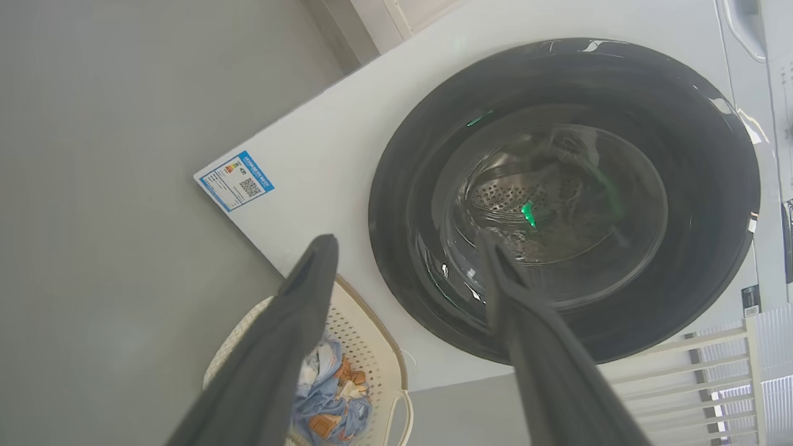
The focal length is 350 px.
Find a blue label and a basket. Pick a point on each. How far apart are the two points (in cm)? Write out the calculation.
Blue label: at (234, 180), depth ≈ 53.1 cm
Basket: at (381, 353), depth ≈ 65.4 cm
Gap in the image plane ≈ 37.8 cm
Depth gap = 65.4 - 53.1 = 12.3 cm
Distance = √(gap in the image plane² + depth gap²) = √(37.8² + 12.3²) = 39.8 cm
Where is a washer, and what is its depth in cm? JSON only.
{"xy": [359, 114], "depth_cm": 45.2}
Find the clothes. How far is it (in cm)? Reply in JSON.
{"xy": [330, 403], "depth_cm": 54.6}
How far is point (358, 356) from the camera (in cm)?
66.1
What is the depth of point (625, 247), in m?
0.515
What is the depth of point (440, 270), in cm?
53.7
